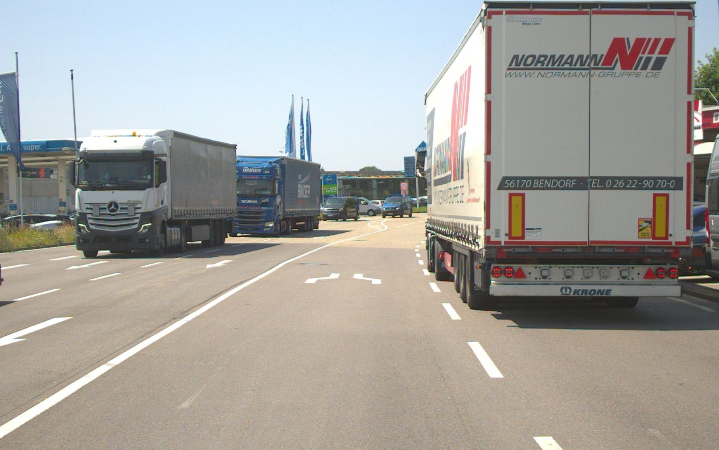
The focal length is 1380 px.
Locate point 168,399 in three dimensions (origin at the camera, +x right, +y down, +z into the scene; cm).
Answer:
(-147, 134, 1063)

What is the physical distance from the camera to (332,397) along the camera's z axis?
10867 mm

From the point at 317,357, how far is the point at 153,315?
523cm

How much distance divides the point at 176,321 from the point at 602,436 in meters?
9.46

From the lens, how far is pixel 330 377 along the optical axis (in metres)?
12.2

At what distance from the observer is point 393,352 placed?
1429 cm

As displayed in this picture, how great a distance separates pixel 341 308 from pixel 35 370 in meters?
8.31

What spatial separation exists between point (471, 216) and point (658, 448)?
36.9 feet

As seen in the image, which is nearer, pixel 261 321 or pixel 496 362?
pixel 496 362

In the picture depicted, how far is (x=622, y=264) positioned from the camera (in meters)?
18.6

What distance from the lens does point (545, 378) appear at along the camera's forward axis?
12250mm

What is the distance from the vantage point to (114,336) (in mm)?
15792

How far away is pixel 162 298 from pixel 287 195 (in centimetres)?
4553

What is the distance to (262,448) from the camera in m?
8.66

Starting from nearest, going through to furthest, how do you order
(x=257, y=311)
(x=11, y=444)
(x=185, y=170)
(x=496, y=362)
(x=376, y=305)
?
1. (x=11, y=444)
2. (x=496, y=362)
3. (x=257, y=311)
4. (x=376, y=305)
5. (x=185, y=170)

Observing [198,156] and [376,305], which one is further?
[198,156]

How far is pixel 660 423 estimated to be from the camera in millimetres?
9756

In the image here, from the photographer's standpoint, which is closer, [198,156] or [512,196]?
[512,196]

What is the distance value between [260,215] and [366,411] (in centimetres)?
5769

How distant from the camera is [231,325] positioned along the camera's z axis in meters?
17.2

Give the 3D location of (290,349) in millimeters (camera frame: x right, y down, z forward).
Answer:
(-732, 1309, 14566)

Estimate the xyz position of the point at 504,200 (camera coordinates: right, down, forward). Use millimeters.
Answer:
(1716, -292, 16278)

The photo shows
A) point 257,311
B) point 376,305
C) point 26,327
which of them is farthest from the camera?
point 376,305
